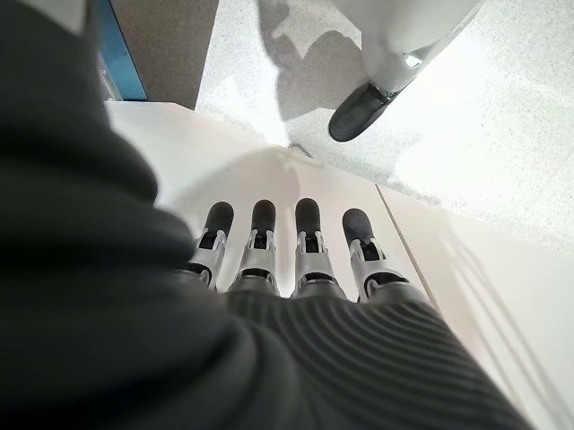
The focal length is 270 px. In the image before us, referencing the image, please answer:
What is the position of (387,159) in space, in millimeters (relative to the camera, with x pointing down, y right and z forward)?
(-110, 237, 512)

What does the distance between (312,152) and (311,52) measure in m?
0.177

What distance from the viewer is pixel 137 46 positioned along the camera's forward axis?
1.833 feet

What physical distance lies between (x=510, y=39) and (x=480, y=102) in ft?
0.307

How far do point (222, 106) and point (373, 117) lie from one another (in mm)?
299

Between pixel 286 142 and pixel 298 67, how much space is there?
137mm

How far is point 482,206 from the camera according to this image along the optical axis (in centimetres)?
49.4

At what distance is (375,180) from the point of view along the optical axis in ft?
1.750

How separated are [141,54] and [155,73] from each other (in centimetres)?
4.8

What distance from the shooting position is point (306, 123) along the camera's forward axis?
529 mm

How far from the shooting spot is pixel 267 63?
0.509 m

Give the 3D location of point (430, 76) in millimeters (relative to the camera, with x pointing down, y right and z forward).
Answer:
(-232, 278, 441)

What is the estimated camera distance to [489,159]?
0.464 meters

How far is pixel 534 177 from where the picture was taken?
45.7 centimetres

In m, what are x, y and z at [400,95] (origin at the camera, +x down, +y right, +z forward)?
(-0.211, 0.239, 0.465)

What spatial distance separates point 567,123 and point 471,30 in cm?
21.9

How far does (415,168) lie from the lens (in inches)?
19.86

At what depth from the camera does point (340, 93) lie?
19.35 inches
